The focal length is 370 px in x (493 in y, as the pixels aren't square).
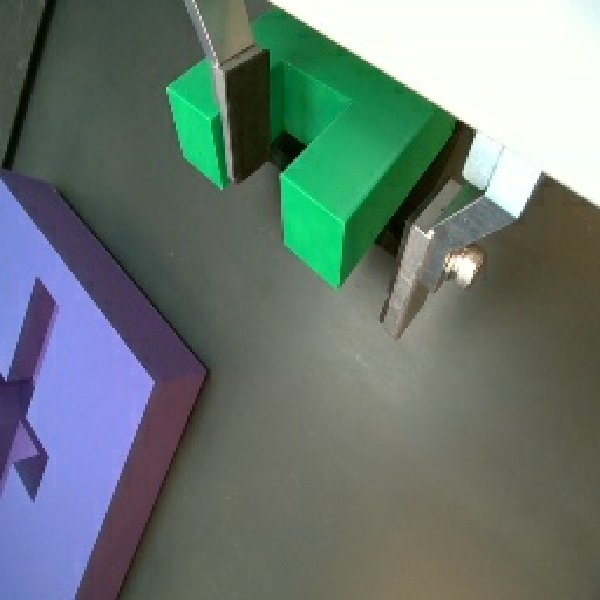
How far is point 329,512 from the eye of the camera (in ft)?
0.747

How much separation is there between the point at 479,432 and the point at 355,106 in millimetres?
140

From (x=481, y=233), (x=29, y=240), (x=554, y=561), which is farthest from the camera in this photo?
(x=29, y=240)

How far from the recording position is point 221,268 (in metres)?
0.267

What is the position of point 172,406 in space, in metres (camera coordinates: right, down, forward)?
(-0.082, 0.053, 0.248)

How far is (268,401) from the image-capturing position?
24.8 cm

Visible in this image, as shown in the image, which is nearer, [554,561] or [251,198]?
[554,561]

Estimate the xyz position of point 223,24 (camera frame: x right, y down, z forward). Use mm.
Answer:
(-27, -82, 143)

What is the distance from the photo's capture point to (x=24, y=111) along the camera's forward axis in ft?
1.252

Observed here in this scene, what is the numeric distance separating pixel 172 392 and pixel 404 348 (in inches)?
5.85

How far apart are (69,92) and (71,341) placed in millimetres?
204

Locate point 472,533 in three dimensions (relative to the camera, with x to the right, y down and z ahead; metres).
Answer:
(0.095, 0.092, 0.193)

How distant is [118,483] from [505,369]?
236 mm

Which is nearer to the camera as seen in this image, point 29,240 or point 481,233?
point 481,233

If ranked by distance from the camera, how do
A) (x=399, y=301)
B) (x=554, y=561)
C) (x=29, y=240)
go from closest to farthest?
1. (x=399, y=301)
2. (x=554, y=561)
3. (x=29, y=240)

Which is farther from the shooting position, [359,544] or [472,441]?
[359,544]

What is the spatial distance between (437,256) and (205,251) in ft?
0.653

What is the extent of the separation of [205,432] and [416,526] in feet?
0.496

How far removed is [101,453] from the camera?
0.792ft

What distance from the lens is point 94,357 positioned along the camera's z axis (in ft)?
0.805

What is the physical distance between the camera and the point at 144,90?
0.305m

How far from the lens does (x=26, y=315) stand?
283 mm

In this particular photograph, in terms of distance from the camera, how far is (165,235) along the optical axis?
29.2cm
